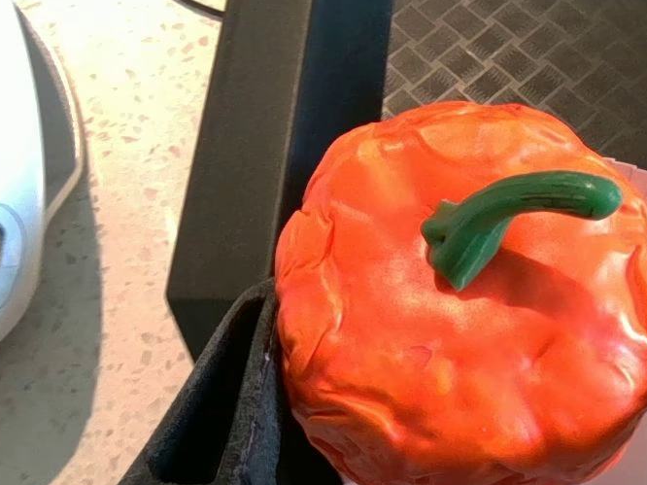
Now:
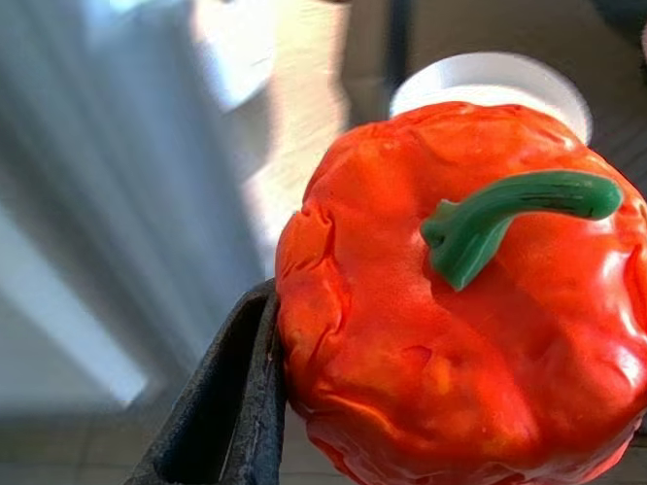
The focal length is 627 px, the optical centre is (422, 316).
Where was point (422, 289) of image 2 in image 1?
moved
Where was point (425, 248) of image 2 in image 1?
moved
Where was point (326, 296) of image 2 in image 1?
moved
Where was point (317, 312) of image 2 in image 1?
moved
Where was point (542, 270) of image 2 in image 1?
moved
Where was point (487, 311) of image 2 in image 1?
moved
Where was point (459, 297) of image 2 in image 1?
moved
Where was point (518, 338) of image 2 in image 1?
moved
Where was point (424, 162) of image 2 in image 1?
moved
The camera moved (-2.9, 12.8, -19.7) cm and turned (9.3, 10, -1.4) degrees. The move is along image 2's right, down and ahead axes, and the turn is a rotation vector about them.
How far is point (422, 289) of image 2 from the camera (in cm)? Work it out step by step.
Same point in image 1: it moved, so can't triangulate
Estimated depth ≈ 9.4 cm
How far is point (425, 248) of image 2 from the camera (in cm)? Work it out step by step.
Same point in image 1: it moved, so can't triangulate
Estimated depth ≈ 9.6 cm
